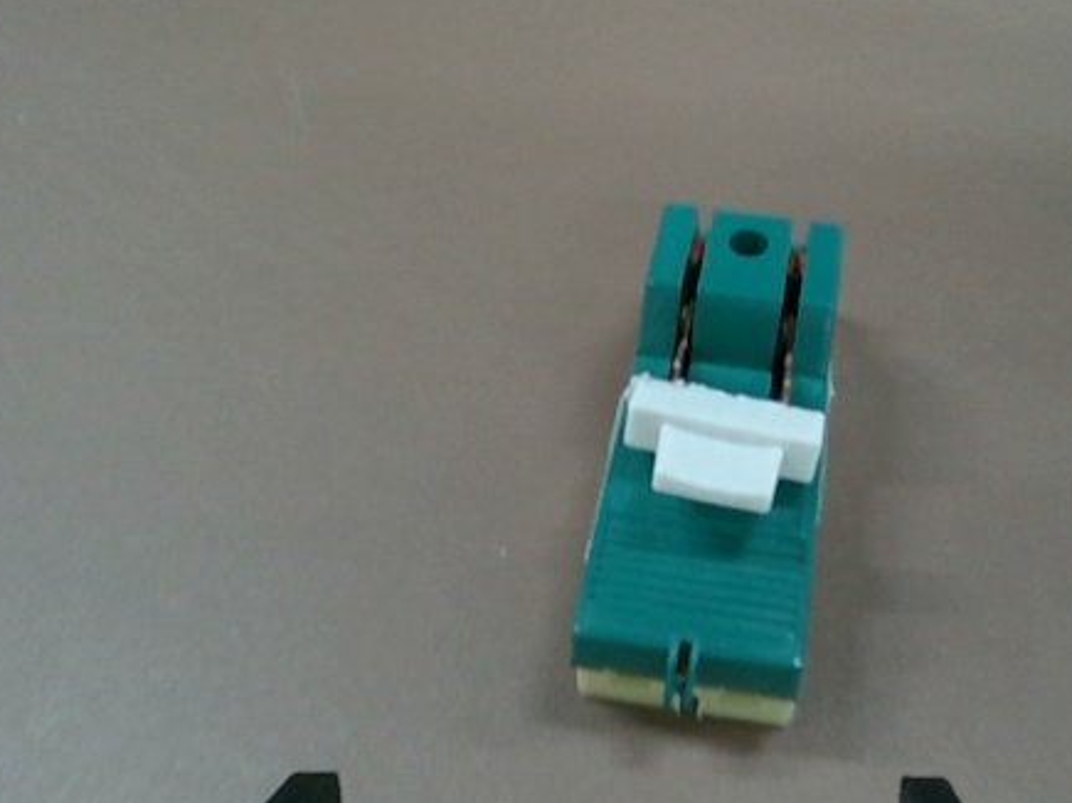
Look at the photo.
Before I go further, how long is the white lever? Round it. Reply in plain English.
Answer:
4 centimeters or so.
